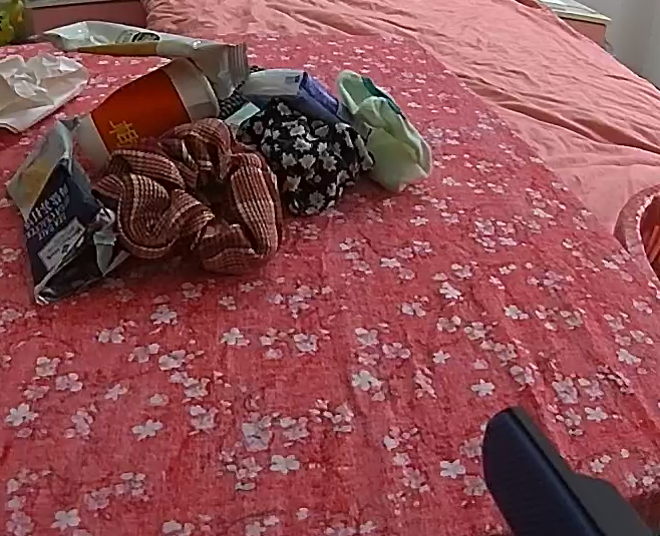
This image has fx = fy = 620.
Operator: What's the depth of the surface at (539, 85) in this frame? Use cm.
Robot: About 142.6 cm.
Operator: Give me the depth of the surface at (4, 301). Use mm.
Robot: Approximately 278 mm.
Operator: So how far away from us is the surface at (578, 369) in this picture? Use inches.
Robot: Maybe 11.3 in.
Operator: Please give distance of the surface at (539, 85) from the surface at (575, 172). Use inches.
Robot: 20.3 in
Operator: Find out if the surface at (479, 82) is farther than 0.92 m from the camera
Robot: yep
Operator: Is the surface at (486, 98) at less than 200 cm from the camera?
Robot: yep
